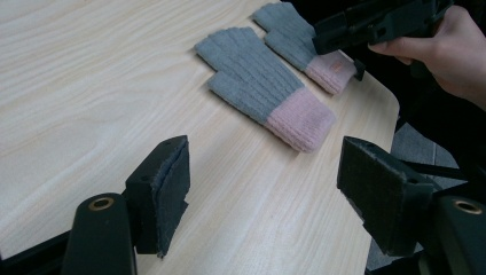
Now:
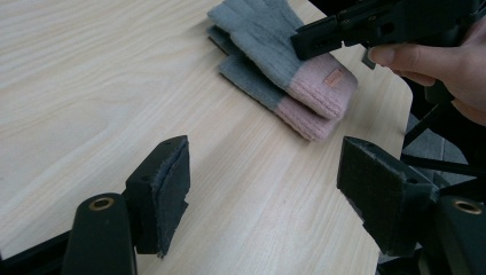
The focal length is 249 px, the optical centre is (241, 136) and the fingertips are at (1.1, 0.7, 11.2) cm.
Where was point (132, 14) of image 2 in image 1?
[122, 32]
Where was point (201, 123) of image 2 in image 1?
[191, 137]
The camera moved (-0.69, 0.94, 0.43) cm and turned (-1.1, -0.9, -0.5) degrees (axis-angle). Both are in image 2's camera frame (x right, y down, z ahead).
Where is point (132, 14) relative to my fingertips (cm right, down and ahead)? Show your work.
Match in image 1: (122, 32)
Lens distortion: small
With the camera's turn undone = (122, 32) rotated by (1.1, 0.9, 0.5) degrees = (127, 26)
Shift in y = 26 - 14 = 12 px
Pixels from centre = 26 - 136 = -110 px
Depth = (focal length * move down - pixels from centre * move ahead) / shift = (249 * 0.94 - (-110) * 0.43) / 12 = (234.06 - (-47.3)) / 12 = 281.36 / 12 = 23.4 cm
Right of the camera ~ -10.4 cm
Down from the camera ~ -11.7 cm
From the fingertips = (right, down, depth) - fingertips = (-10.4, -11.7, 23.4) - (1.1, 0.7, 11.2) = (-11.5, -12.4, 12.2) cm
Would the fingertips close on that exact spot? no
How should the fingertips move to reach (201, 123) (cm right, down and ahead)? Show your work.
Match in image 1: (191, 137)
Lens distortion: small
With the camera's turn undone = (191, 137) rotated by (1.1, 0.9, 0.5) degrees = (195, 132)
Shift in y = 132 - 123 = 9 px, too small to triangulate
Estimated depth ~ 19.9 cm
Right of the camera = (x - centre x) * depth / focal length = (201 - 241) * 19.9 / 249 = -3.2 cm
Down from the camera = (y - centre y) * depth / focal length = (123 - 136) * 19.9 / 249 = -1.0 cm
From the fingertips = (right, down, depth) - fingertips = (-3.2, -1.0, 19.9) - (1.1, 0.7, 11.2) = (-4.3, -1.7, 8.7) cm
Would the fingertips close on that exact spot? no
